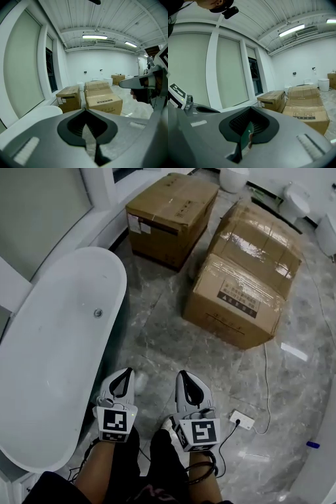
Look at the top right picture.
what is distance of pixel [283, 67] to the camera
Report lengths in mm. 2198 mm
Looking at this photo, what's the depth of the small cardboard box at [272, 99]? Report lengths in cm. 84.8 cm
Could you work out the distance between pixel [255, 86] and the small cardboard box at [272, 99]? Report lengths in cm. 108.3 cm
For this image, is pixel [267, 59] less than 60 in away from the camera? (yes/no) no
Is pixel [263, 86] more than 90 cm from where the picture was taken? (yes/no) yes
